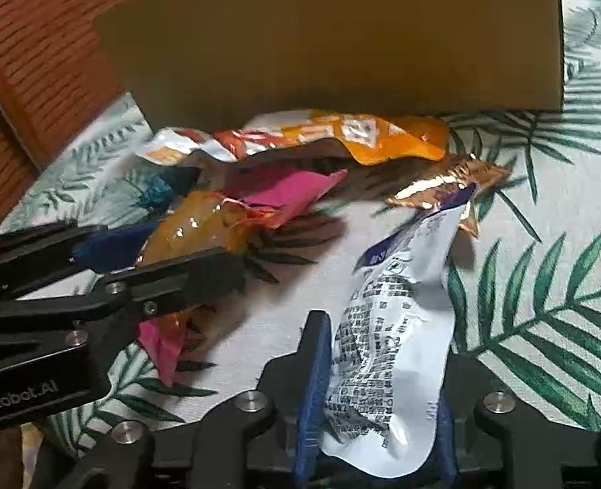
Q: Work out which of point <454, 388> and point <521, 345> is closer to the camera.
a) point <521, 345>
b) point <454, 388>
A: b
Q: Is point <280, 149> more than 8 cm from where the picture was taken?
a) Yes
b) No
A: a
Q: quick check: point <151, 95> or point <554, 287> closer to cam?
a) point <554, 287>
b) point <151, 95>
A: a
